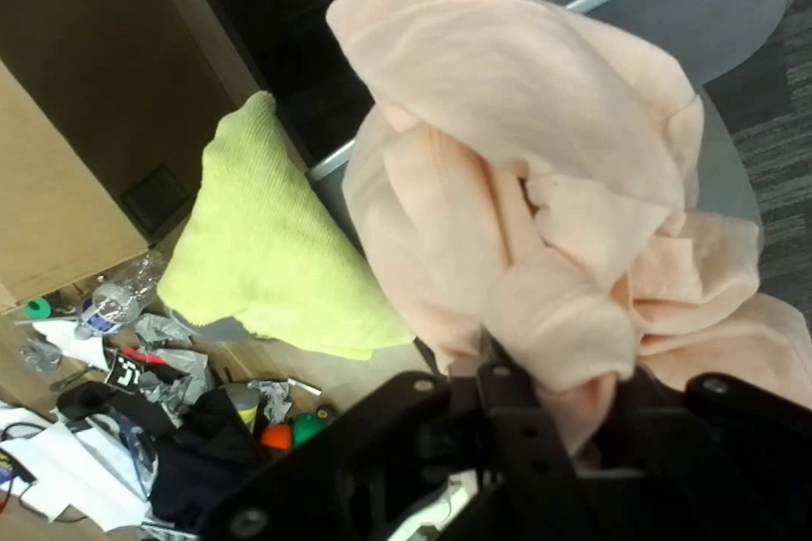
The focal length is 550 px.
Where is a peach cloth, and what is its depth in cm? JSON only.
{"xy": [537, 237], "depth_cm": 15.0}
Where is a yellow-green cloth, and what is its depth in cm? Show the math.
Pixel: (267, 267)
Endpoints: (175, 310), (332, 218)
Size in pixels = sqrt((332 - 175)^2 + (310 - 218)^2) = 182 px
Physical size ≈ 10.7 cm
Distance = focal length * physical size / size in pixels = 550 * 10.7 / 182 = 32.3 cm
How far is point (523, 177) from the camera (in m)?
0.154
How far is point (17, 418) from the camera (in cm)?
99.9
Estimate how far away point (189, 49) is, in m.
0.594
